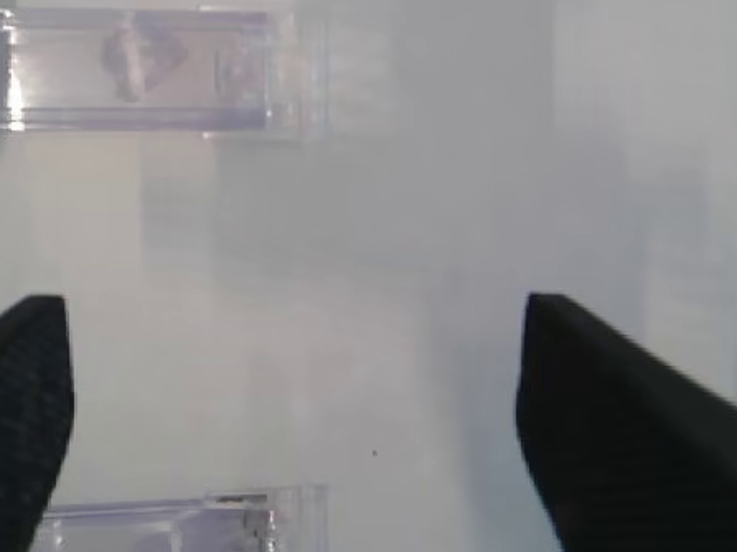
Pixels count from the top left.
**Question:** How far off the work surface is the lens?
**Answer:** 23.3 centimeters

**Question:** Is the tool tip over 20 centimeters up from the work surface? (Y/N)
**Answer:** N

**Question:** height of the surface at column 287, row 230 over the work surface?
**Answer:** 0.0 centimeters

